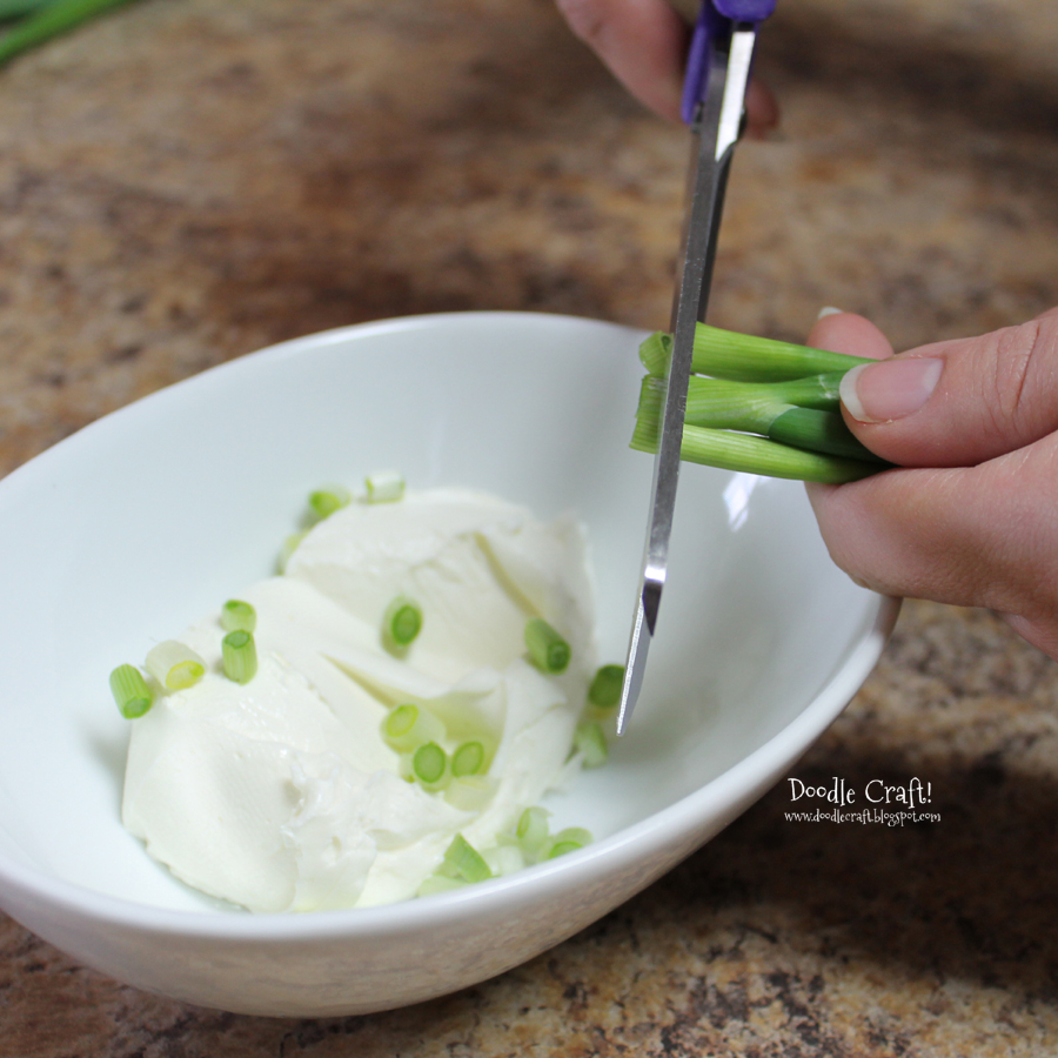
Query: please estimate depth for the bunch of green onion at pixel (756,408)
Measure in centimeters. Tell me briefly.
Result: The bunch of green onion at pixel (756,408) sits 28.8 cm from the camera.
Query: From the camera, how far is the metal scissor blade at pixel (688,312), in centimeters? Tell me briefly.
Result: The metal scissor blade at pixel (688,312) appears at a camera distance of 27.2 cm.
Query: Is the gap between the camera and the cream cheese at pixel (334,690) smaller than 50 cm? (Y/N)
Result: Y
